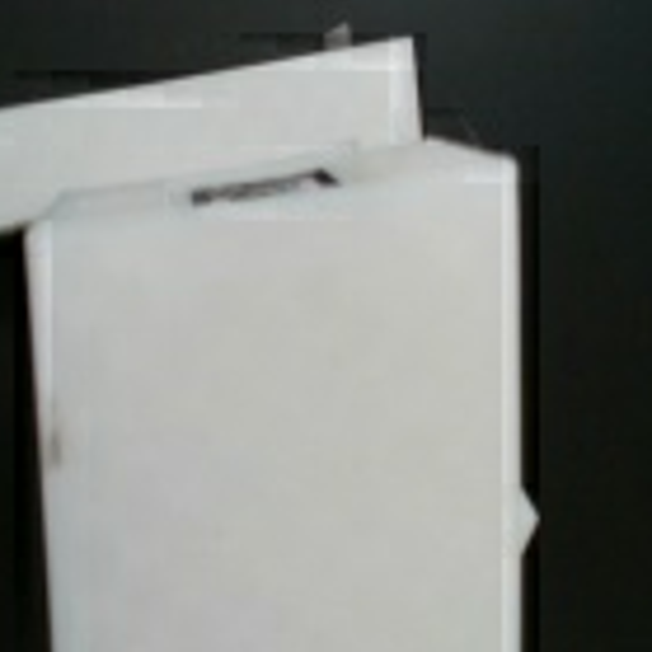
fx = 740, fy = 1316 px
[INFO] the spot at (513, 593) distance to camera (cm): 9.4
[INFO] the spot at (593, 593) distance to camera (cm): 30.7
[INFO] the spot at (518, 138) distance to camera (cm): 29.3
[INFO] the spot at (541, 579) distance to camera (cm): 30.1
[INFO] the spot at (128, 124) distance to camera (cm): 22.3
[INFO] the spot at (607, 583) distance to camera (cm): 30.9
